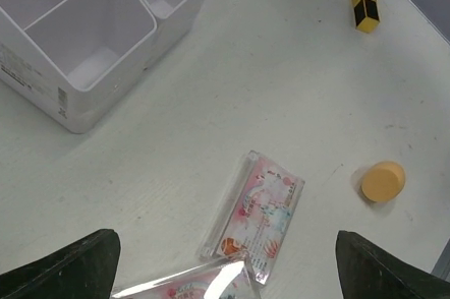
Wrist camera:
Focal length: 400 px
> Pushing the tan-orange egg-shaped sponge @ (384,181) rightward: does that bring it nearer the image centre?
No.
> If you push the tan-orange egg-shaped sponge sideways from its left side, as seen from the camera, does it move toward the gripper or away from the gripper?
Away from the gripper.
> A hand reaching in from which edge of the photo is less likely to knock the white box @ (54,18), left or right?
Right.
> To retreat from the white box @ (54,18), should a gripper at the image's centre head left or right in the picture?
Right.
